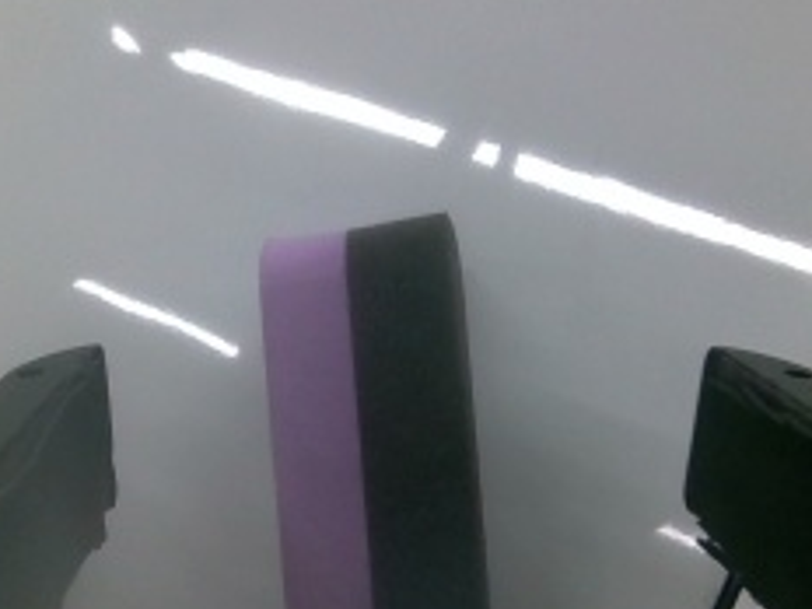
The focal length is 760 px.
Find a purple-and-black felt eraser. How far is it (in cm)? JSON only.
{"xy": [362, 288], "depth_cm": 10.7}
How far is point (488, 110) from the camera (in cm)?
15.0
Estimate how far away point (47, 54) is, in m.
0.17
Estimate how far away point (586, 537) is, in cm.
14.2
